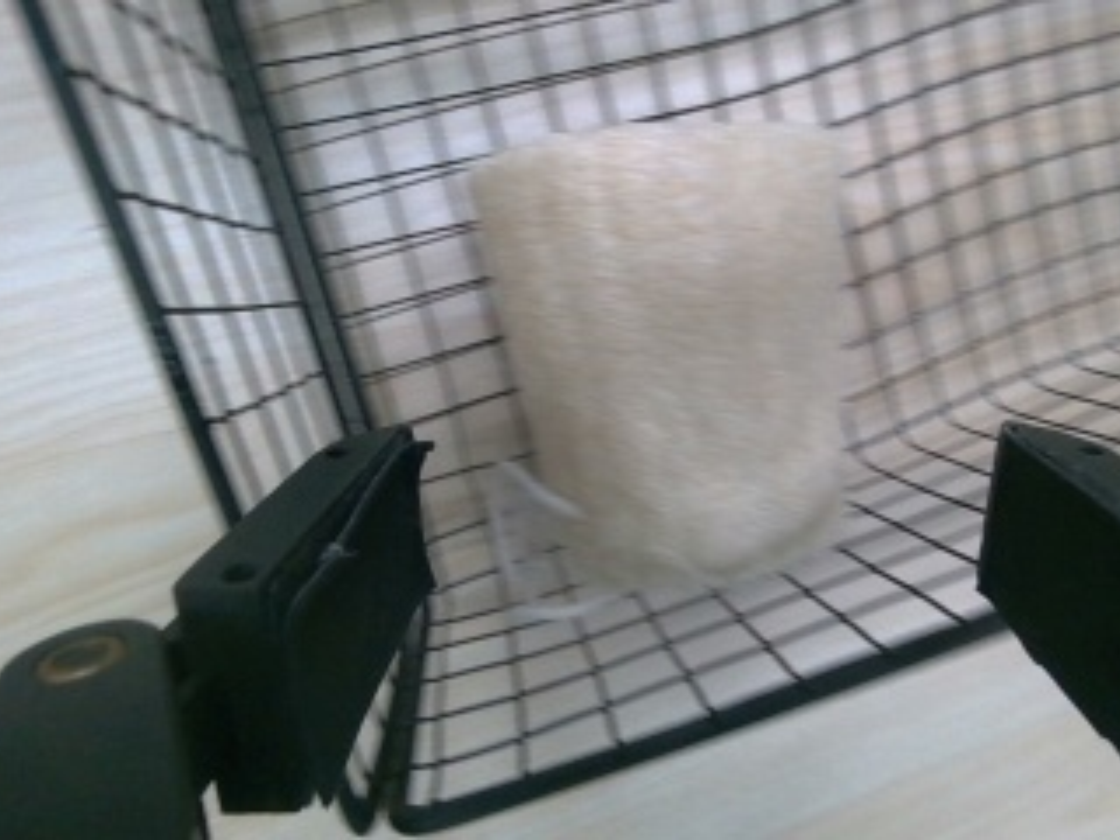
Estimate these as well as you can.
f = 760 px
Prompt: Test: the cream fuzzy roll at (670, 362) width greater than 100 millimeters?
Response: No

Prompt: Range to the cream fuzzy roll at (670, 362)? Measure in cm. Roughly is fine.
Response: 12 centimeters

